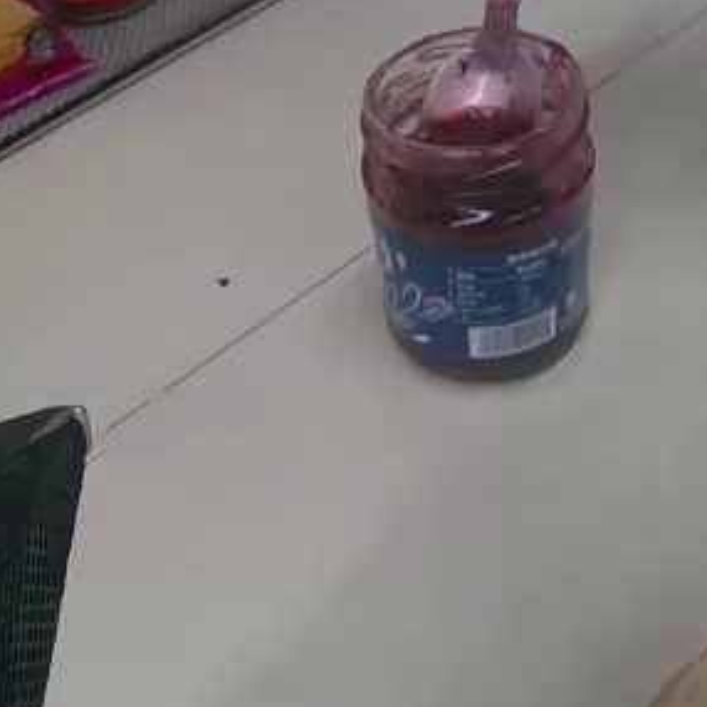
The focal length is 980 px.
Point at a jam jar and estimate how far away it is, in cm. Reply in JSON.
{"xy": [483, 203], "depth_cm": 23.0}
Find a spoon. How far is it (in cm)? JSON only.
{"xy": [483, 97], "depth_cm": 23.3}
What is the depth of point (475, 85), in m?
0.235
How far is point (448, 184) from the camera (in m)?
0.228
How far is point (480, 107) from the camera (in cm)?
23.1
